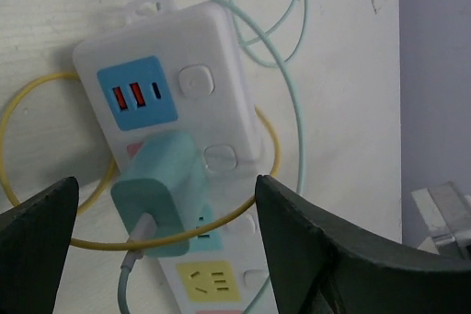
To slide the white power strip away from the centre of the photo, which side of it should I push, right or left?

right

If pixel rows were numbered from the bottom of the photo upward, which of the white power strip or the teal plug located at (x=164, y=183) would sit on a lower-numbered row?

the teal plug

